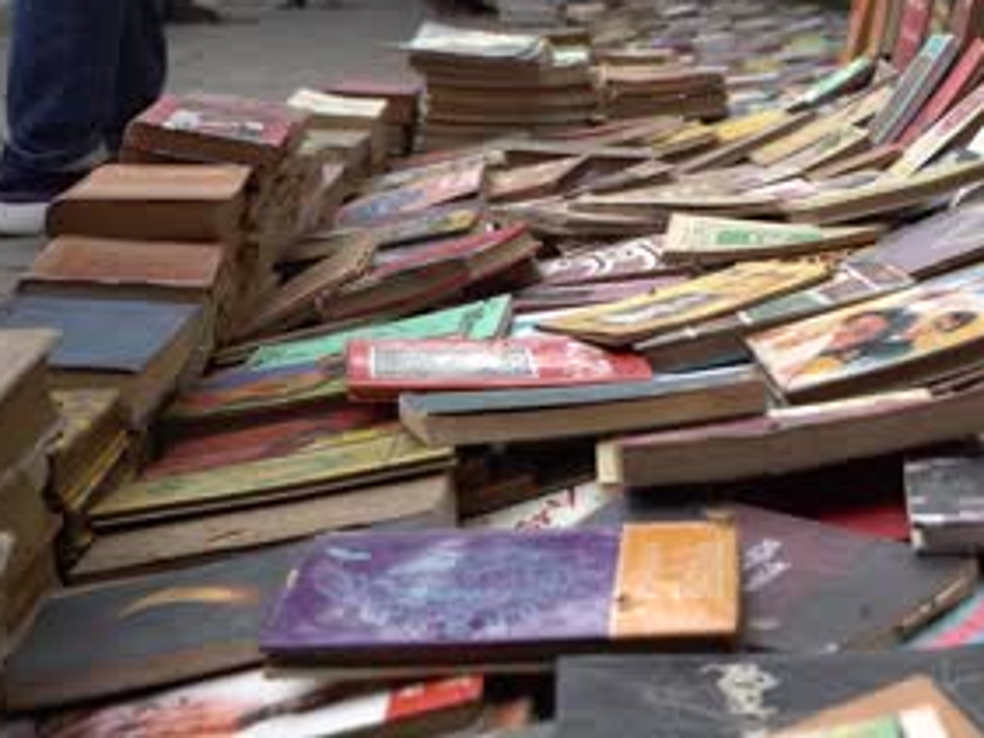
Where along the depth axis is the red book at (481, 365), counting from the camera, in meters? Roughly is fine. Estimated at 1.51 m.
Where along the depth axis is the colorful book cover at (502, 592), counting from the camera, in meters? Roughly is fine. Estimated at 1.24 m.
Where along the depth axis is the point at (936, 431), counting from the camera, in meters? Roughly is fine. Estimated at 1.33 m.
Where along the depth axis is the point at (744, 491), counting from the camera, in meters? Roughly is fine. Estimated at 1.36 m.
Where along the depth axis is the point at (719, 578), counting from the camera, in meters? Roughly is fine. Estimated at 1.25 m.
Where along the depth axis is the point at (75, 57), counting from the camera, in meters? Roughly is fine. Estimated at 2.05 m.
